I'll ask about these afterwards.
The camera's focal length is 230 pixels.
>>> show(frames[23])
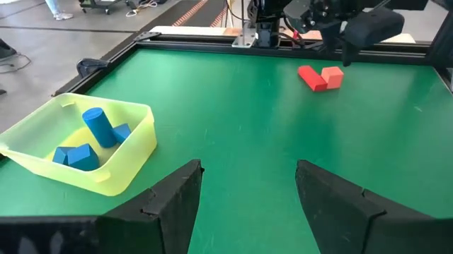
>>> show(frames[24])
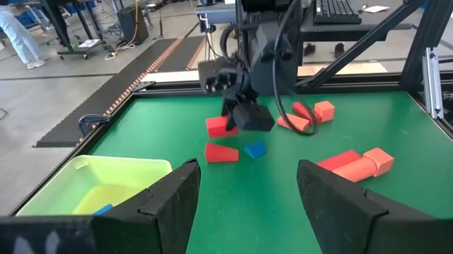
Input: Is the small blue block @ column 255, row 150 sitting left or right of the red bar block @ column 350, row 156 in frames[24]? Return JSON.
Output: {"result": "left"}
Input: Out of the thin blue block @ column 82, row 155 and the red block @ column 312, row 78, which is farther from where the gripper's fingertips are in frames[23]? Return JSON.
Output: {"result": "red block"}
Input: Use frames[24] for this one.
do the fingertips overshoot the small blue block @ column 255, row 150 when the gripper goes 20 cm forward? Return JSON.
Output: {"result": false}
